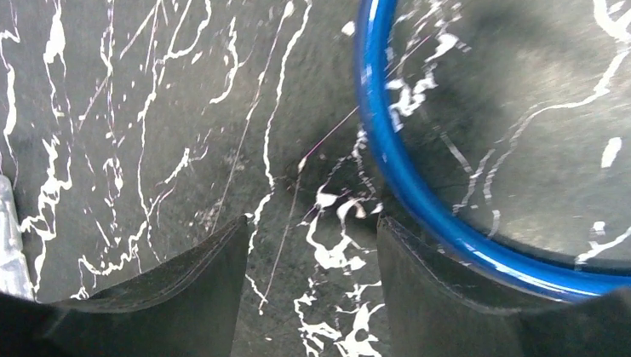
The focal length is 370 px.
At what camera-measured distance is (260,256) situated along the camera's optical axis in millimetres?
196

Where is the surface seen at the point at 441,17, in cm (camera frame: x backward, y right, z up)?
(-13.0, 4.5, 5.7)

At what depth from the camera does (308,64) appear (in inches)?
6.05

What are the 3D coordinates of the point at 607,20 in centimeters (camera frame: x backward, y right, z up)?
(-11.3, 9.1, 4.9)

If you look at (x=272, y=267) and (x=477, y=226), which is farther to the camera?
(x=272, y=267)

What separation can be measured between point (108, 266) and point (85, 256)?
0.070 ft

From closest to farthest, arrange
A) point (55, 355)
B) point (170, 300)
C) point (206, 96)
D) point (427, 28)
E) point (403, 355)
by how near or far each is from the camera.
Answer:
point (55, 355), point (170, 300), point (403, 355), point (427, 28), point (206, 96)

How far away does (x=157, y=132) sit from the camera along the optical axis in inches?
7.70

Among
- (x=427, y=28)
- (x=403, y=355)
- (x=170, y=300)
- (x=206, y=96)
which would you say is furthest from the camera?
(x=206, y=96)

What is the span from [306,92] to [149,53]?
86 mm

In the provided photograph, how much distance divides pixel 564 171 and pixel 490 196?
0.026 meters

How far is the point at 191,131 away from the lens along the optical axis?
0.615 feet

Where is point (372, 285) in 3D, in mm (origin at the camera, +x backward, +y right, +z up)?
(-176, 27, -51)

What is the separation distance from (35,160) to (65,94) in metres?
0.063

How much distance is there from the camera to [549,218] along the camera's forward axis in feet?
0.451

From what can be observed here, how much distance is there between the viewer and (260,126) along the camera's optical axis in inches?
6.75

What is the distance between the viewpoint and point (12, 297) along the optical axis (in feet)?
0.124

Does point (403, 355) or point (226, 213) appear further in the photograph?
point (226, 213)

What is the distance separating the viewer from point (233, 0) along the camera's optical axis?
0.157 meters

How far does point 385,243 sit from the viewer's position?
0.430 feet

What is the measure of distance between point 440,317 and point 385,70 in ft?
0.315

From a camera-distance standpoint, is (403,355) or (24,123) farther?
(24,123)

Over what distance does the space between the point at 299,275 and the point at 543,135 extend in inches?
4.97
